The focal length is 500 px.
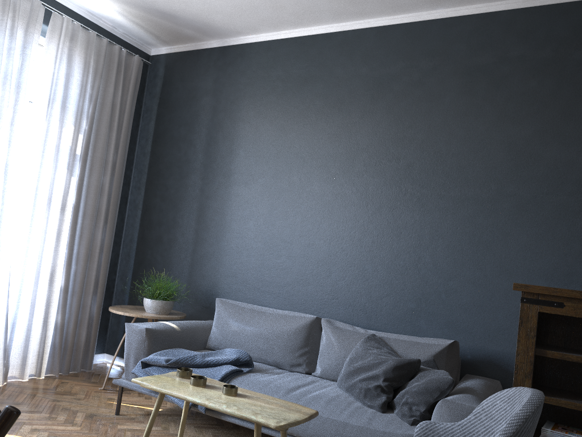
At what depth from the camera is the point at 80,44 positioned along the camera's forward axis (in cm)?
403

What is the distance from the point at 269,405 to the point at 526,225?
6.57 feet

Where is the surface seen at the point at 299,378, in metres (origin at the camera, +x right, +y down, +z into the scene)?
(0.05, 0.94, 3.13)

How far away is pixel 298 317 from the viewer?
3413mm

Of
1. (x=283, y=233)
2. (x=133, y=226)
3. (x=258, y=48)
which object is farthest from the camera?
(x=133, y=226)

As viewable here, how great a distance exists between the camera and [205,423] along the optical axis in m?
3.35

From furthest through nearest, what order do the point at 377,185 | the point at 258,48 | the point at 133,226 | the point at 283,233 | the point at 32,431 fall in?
the point at 133,226
the point at 258,48
the point at 283,233
the point at 377,185
the point at 32,431

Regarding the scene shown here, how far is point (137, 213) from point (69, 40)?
1.57m

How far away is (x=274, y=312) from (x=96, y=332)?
175 centimetres

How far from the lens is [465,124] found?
11.0 ft

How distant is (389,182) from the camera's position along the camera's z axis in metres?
3.55

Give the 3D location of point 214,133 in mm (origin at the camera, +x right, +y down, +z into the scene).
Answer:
(-664, -808, 4377)

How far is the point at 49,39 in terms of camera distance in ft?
12.5

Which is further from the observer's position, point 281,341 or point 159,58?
point 159,58

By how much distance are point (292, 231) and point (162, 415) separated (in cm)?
159

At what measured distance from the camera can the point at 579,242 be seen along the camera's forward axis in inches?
116

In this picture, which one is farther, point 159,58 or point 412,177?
point 159,58

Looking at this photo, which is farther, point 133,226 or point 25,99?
point 133,226

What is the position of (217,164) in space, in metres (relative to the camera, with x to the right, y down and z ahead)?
(-0.63, -0.53, 4.32)

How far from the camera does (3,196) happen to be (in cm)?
351

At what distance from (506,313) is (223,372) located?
5.74 ft

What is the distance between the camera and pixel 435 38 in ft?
11.5

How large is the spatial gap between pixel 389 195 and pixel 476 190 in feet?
1.90
